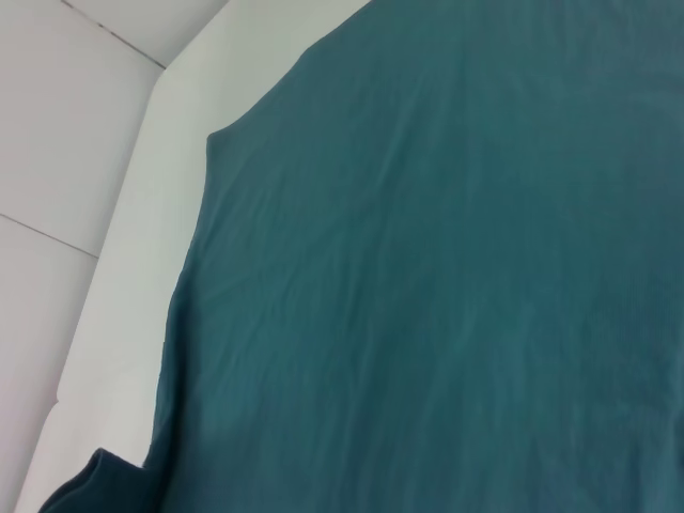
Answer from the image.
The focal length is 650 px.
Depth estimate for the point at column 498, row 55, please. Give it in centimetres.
42.8
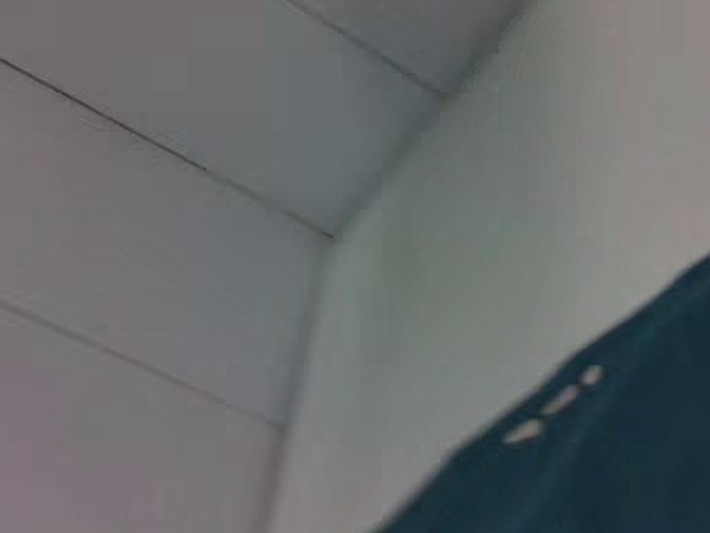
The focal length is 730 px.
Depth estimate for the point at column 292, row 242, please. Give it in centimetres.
126.7
